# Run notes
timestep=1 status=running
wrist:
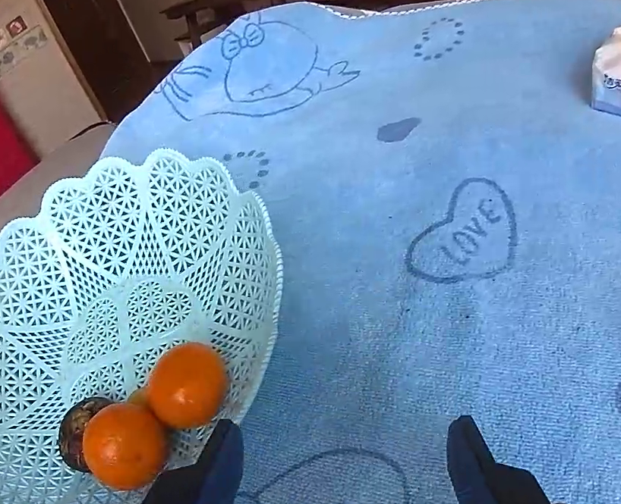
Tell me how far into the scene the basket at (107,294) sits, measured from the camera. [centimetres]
28.3 cm.

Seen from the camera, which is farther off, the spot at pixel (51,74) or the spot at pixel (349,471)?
The spot at pixel (51,74).

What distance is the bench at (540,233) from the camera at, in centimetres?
22.4 cm.

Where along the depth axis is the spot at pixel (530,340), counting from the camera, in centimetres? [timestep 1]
18.5 cm.

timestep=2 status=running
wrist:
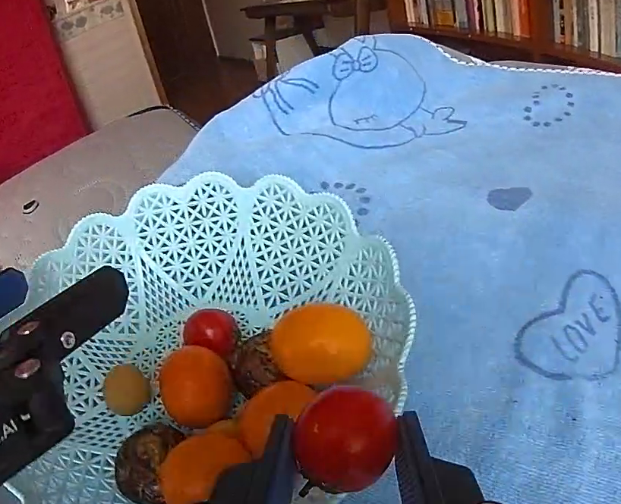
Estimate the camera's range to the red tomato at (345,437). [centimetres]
10.2 cm.

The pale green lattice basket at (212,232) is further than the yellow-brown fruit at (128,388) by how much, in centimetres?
5.8 cm.

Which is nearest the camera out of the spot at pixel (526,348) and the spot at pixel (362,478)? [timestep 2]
The spot at pixel (362,478).

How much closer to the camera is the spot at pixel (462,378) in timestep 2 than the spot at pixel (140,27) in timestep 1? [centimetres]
438.1 cm.

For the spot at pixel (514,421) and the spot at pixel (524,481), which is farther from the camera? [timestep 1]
The spot at pixel (514,421).

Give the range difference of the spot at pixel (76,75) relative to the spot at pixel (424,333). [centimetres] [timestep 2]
272.9 cm.

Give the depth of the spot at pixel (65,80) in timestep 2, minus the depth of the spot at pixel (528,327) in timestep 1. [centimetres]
255.7 cm.

